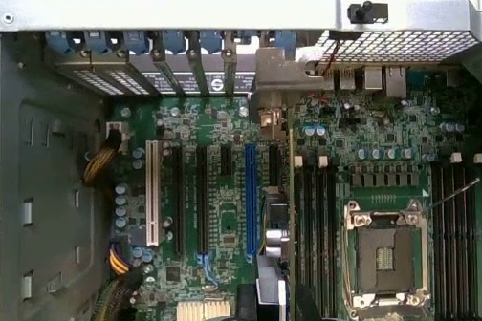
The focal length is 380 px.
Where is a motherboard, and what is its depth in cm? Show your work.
Position in the image: (372, 160)
Edges: (113, 221), (481, 213)
Span in the image = sqrt((481 - 113)^2 + (221 - 213)^2) = 368 px
Physical span: about 31.8 cm
Distance from the camera = focal length * physical span / span in the image = 380 * 31.8 / 368 = 32.8 cm
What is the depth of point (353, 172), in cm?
32.6
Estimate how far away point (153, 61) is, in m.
0.22
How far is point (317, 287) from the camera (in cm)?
31.8
